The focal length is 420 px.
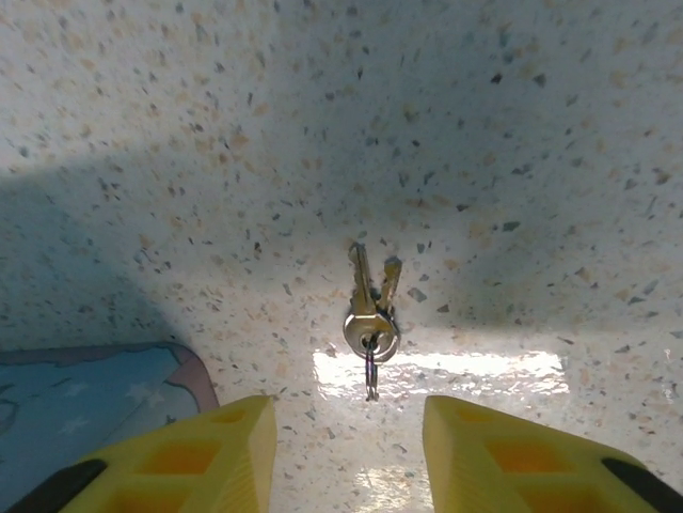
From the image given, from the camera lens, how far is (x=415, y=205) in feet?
0.329

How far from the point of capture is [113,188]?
0.120 meters

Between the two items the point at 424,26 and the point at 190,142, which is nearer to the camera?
the point at 424,26

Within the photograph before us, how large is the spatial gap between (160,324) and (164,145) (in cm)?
5.7

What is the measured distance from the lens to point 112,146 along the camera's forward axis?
0.115 m

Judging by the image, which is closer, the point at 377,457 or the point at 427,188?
the point at 427,188

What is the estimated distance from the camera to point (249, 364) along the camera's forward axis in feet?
0.427

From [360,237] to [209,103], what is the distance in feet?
0.166

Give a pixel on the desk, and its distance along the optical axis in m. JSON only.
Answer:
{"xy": [534, 160], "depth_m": 0.090}

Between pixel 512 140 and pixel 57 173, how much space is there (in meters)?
0.126

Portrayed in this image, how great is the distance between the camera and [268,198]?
10.9 cm

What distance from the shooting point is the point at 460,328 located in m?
0.108

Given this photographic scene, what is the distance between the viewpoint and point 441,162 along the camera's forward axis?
0.095 m

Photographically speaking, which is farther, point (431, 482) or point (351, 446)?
point (351, 446)

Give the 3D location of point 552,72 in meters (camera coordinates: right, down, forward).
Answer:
(0.042, -0.038, 0.084)

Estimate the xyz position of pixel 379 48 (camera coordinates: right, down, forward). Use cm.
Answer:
(0.8, -4.6, 9.0)

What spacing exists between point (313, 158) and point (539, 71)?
5.2 centimetres

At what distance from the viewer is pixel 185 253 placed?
12.1 centimetres
